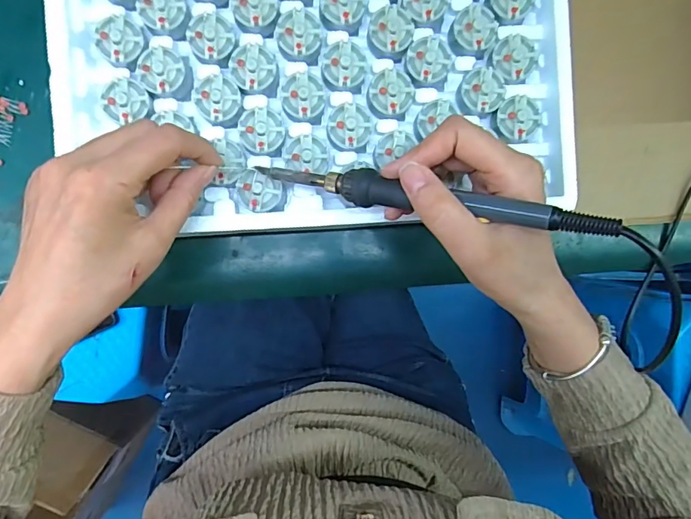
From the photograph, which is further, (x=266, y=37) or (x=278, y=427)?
(x=278, y=427)

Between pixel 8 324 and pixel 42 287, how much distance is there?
0.026 m

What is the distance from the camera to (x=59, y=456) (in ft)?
2.514

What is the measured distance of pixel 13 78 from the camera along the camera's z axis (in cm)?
34.4

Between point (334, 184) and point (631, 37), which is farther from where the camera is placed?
point (631, 37)

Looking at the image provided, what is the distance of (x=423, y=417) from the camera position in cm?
43.9

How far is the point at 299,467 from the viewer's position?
35.1cm

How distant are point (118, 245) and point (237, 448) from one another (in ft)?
0.693

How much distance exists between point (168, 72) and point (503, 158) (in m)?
0.225

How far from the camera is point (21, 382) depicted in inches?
9.14

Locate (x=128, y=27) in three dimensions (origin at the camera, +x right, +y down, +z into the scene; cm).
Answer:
(-14.6, -15.6, 30.9)

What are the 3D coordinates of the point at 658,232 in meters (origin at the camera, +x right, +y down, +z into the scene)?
(0.256, -0.022, 0.366)

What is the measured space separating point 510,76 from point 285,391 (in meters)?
0.340

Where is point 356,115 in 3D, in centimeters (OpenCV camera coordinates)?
(0.8, -9.9, 31.3)

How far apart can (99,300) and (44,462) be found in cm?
69.5

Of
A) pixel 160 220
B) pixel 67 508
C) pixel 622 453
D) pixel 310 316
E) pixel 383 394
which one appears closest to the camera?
pixel 160 220

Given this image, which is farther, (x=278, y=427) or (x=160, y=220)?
(x=278, y=427)

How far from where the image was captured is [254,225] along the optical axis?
31.4 cm

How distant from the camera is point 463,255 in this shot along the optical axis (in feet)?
0.788

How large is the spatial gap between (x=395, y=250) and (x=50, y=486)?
2.399 ft

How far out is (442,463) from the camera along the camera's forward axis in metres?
0.405

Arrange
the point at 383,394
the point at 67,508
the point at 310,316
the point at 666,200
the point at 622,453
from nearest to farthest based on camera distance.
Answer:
the point at 622,453 → the point at 666,200 → the point at 383,394 → the point at 310,316 → the point at 67,508

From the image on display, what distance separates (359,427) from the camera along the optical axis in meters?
0.397
